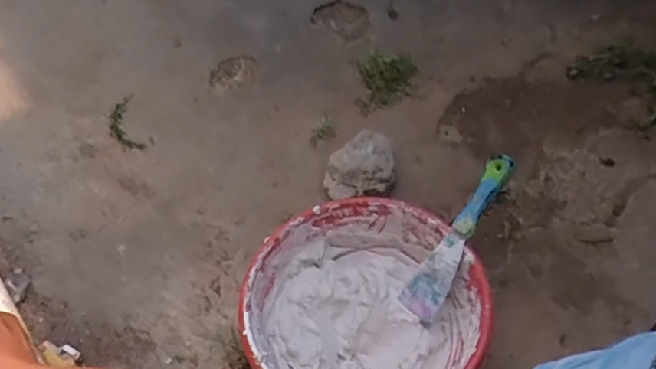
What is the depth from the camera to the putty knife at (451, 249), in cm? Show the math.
Edge pixels: (506, 154), (413, 314)
True size across the line of sight: about 20.7 cm
Size in the image = sqrt((506 - 413)^2 + (314 - 154)^2) = 185 px
Focal length: about 570 px
Depth = focal length * true size / size in the image = 570 * 20.7 / 185 = 63.8 cm
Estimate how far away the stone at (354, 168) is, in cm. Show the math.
Edge pixels: (324, 176), (394, 176)
True size across the line of sight: about 9.8 cm
Size in the image = 394 - 324 = 70 px
Depth = focal length * true size / size in the image = 570 * 9.8 / 70 = 79.8 cm
